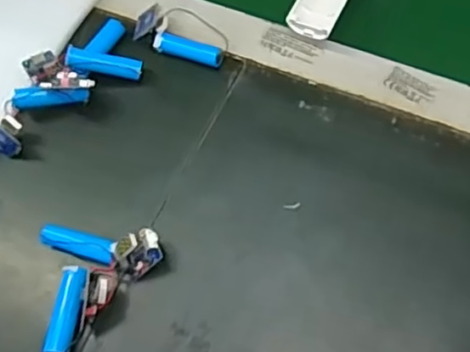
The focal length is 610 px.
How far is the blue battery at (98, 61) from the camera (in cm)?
42.8
